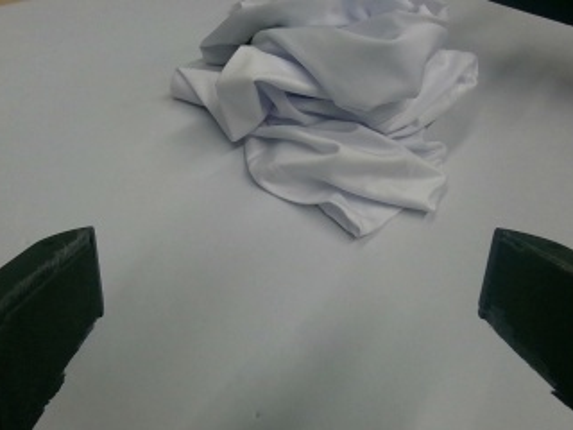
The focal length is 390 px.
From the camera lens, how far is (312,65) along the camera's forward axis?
0.204 meters

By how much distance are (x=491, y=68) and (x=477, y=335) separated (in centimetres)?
29.9

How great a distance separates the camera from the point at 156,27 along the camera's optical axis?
0.335m

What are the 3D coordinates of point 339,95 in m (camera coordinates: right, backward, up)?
(0.027, -0.205, 0.062)

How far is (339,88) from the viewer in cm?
20.3

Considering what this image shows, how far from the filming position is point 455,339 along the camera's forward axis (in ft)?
0.581

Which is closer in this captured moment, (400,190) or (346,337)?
(346,337)

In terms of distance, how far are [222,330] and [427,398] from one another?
0.278 feet

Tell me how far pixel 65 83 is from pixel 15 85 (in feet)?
0.104

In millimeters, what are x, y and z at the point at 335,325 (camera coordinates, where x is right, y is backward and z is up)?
(21, -170, -48)

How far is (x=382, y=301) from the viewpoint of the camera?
183 mm

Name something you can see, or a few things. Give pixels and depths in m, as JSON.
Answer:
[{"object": "cloth", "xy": [342, 108], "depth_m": 0.213}]

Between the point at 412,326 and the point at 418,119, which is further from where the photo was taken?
the point at 418,119

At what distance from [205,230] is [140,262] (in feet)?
0.115

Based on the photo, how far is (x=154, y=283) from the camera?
0.548ft

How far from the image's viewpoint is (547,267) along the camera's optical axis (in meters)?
0.076

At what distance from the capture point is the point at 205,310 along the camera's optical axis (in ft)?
0.534

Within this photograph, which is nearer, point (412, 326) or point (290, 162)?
point (412, 326)
